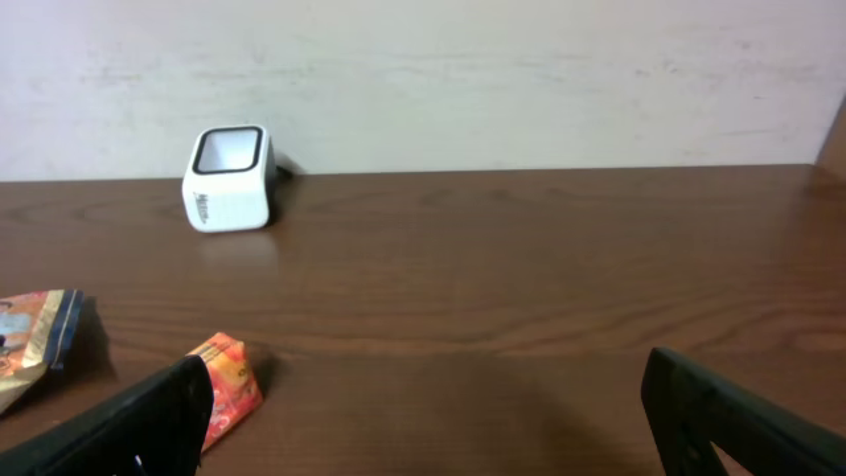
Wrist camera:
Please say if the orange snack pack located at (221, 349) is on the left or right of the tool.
Left.
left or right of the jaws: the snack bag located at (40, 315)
Left.
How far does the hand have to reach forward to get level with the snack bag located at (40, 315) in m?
Approximately 0.182 m.
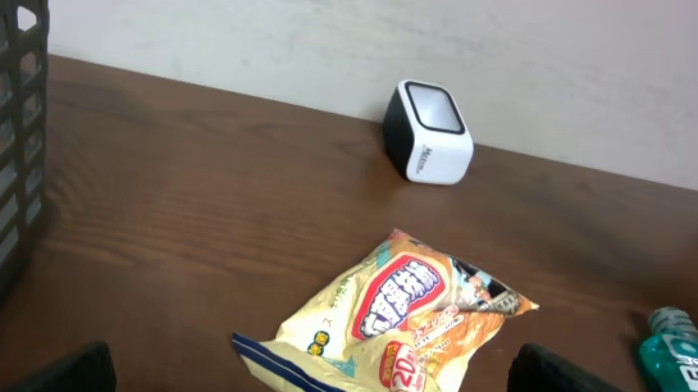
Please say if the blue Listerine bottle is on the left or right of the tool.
Right.
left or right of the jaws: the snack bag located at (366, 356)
Right.
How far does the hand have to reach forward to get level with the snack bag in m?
Approximately 0.120 m.
